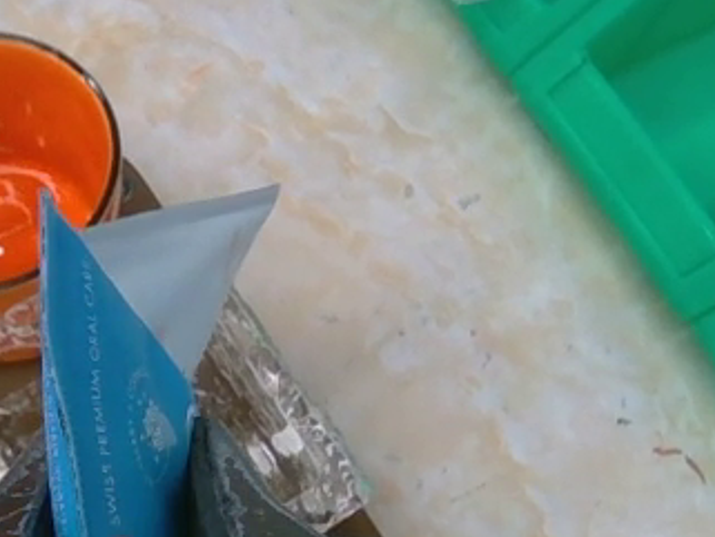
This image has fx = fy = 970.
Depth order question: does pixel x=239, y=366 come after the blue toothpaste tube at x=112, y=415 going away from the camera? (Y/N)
Y

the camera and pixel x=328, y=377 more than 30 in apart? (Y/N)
N

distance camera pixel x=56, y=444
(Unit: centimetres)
10.0 cm

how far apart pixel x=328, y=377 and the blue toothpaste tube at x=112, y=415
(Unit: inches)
11.1 in

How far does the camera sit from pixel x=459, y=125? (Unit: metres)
0.440 m

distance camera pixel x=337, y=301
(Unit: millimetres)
400 mm

